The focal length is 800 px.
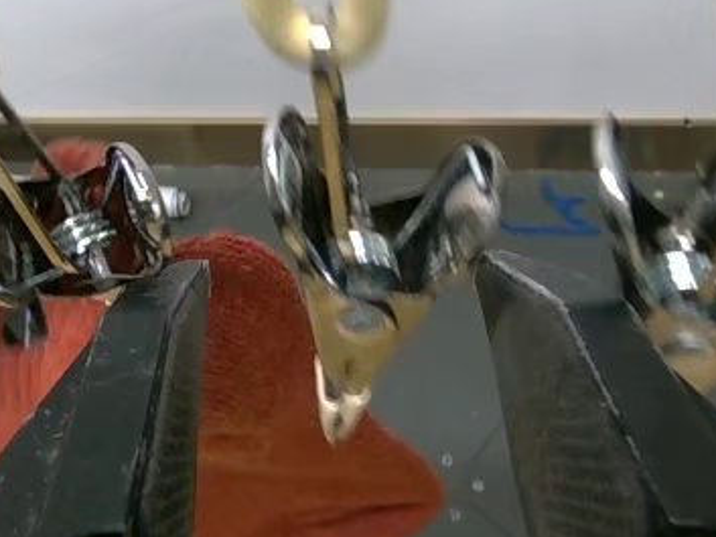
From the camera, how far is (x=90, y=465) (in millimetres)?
63

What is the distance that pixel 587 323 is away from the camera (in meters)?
0.079

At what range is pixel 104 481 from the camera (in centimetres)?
6.2

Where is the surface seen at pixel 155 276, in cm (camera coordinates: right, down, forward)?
(-2.3, 0.1, 9.0)

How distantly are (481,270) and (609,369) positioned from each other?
0.032 m

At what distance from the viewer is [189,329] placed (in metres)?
0.083

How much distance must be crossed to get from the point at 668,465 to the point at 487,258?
40 mm

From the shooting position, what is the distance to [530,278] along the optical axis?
0.294 feet

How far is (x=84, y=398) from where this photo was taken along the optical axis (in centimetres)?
6.9

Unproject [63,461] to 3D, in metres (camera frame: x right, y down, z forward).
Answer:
(-0.024, 0.016, 0.063)

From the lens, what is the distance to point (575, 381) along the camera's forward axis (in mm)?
76

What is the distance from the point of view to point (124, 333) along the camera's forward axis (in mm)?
76
